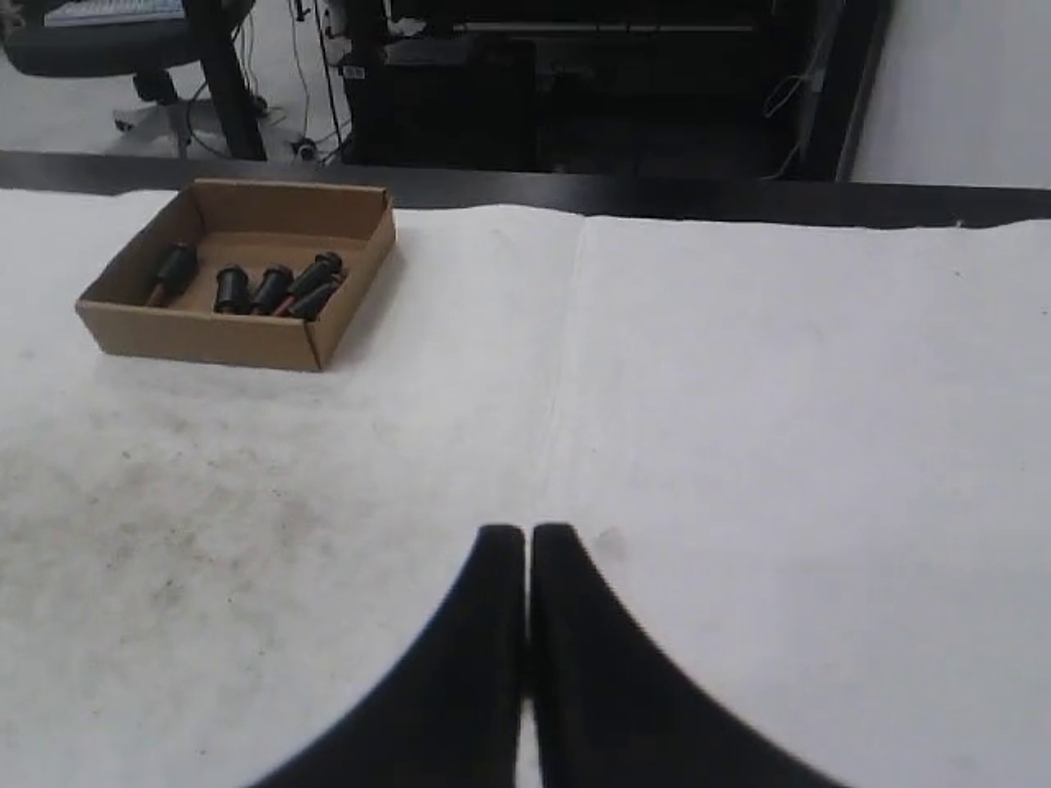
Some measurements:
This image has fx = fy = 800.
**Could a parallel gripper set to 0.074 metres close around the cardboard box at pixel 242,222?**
No.

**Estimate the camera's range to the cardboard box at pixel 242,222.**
0.606 metres.

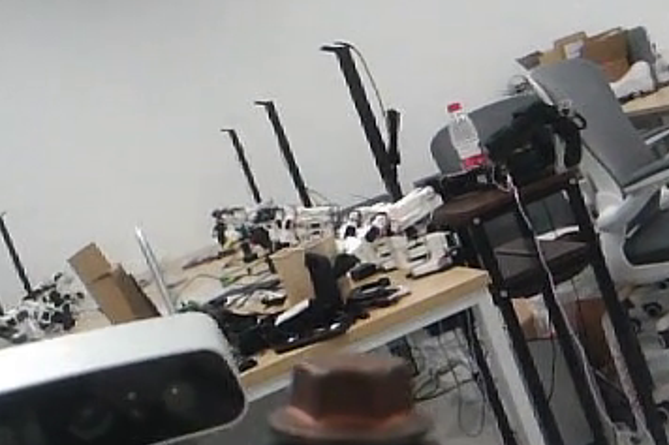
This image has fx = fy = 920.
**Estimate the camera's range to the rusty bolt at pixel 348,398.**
0.110 metres.

